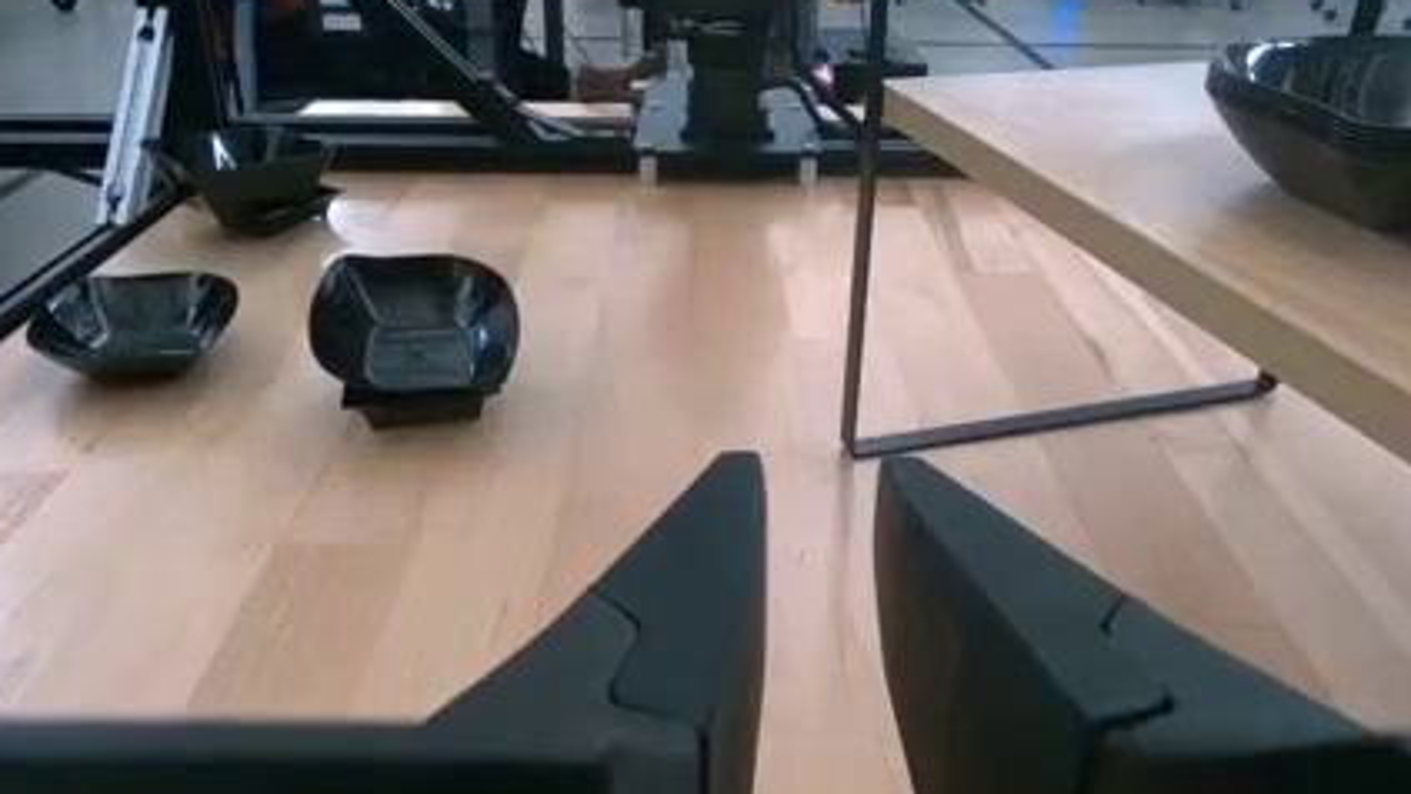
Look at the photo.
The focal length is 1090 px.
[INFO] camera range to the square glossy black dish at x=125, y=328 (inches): 21
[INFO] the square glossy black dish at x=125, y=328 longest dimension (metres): 0.09
